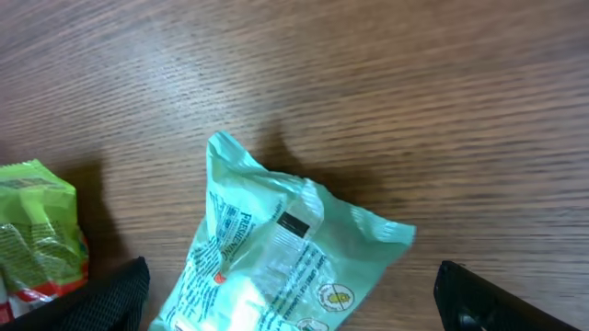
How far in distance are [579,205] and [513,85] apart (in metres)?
0.049

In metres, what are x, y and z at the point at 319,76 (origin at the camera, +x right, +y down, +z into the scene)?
(0.011, -0.035, 0.118)

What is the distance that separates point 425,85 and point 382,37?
0.077 ft

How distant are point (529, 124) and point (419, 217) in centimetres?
5.1

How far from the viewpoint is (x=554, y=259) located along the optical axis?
11.2cm

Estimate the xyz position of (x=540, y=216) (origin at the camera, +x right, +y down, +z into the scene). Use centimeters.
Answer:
(9.2, 1.9, 10.9)

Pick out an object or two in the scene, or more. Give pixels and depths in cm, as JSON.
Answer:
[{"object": "pale teal crinkled plastic packet", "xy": [275, 257], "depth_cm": 9.9}]

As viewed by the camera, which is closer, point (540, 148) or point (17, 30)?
point (540, 148)

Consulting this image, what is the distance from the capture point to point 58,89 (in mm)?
156

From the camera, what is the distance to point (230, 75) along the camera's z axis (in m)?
0.128

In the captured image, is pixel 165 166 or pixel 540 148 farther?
pixel 165 166

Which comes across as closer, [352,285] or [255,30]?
[352,285]

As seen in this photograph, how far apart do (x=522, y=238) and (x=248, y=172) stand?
0.354 feet

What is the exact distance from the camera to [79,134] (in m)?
0.160

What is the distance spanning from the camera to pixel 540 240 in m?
0.111

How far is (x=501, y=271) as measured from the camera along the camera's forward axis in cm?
11.8

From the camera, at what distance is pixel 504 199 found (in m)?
0.111

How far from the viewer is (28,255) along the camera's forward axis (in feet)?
0.526
